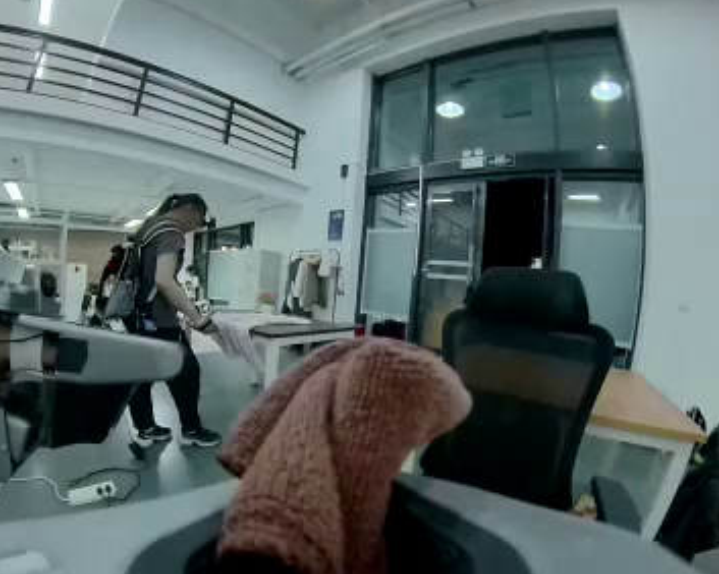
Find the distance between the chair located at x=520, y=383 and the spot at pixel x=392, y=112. about 4.50 m
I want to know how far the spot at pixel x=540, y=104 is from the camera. about 3.13 m
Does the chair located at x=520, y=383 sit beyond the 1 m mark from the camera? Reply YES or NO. NO
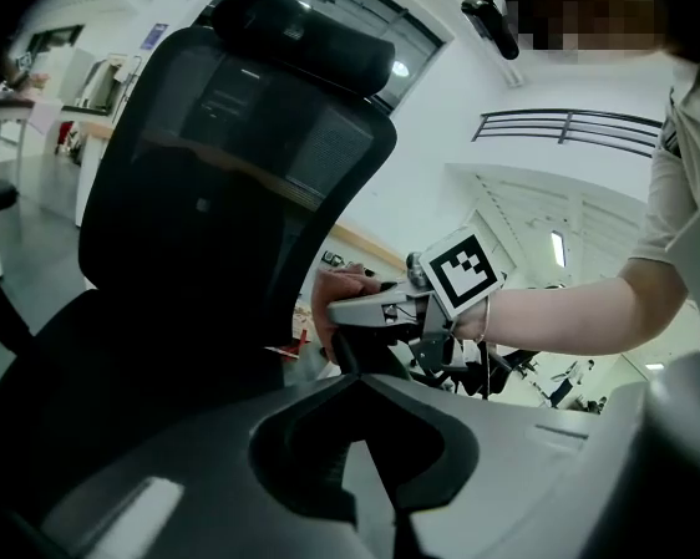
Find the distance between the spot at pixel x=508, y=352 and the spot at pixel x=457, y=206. about 3.01 m
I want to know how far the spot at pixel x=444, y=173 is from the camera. about 2.66 m
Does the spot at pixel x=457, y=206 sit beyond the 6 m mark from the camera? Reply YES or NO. NO
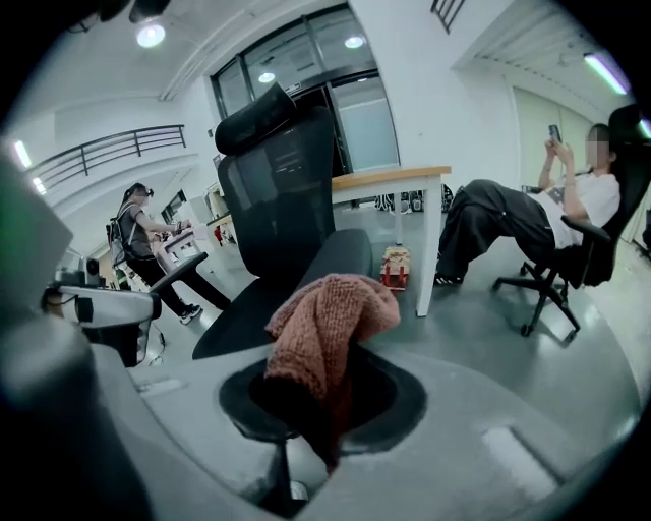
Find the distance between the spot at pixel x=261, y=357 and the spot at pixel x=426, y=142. about 2.97 m
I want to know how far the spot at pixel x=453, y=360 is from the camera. about 0.53 m
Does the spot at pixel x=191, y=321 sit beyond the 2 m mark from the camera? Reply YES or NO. NO
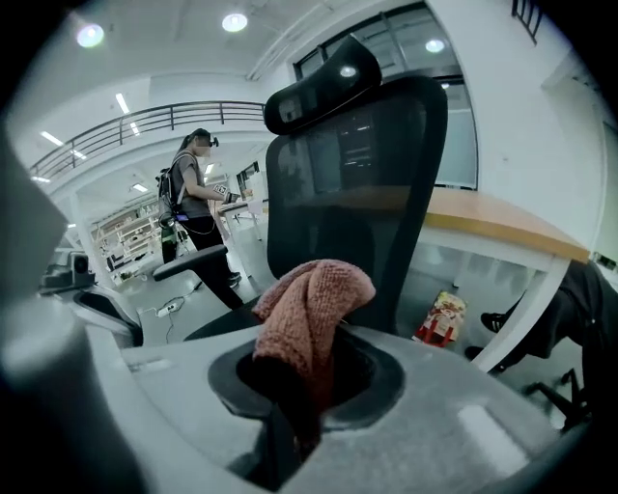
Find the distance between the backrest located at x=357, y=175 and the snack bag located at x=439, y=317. about 0.85 m
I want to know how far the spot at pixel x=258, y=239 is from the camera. about 2.66 m
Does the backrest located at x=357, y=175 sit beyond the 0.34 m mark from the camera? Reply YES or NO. NO
